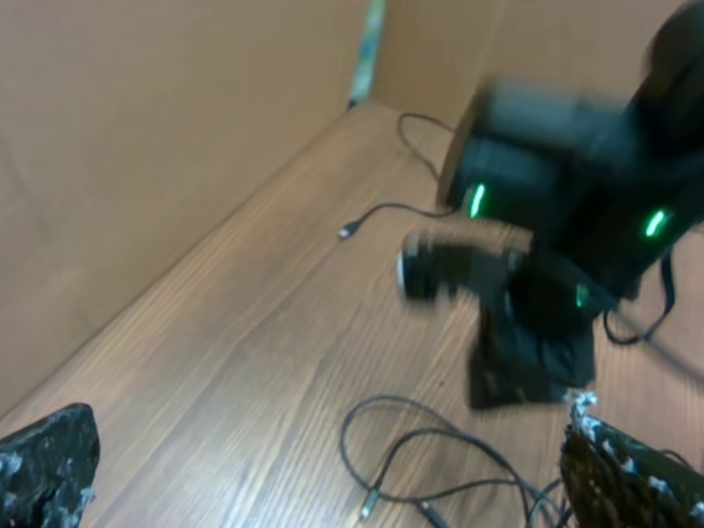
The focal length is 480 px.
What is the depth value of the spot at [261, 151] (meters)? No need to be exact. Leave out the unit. 0.77
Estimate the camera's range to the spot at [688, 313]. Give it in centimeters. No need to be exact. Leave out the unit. 76
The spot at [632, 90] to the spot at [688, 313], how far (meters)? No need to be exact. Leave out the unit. 0.38
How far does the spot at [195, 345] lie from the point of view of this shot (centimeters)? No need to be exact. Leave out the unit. 60
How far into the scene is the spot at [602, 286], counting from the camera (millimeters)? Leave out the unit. 267
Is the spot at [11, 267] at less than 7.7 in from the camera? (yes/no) no
